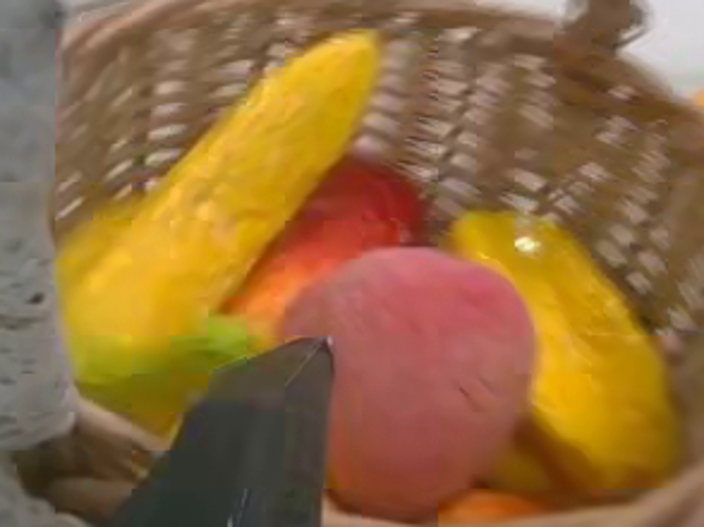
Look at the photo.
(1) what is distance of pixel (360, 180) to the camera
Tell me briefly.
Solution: Maybe 300 mm.
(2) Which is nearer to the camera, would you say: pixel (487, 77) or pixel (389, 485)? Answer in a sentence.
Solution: Pretty sure it's pixel (389, 485).
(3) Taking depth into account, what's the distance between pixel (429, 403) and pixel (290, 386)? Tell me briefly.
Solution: Approximately 120 mm.
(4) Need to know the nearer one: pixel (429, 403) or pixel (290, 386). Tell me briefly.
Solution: Pixel (290, 386), by the look of it.
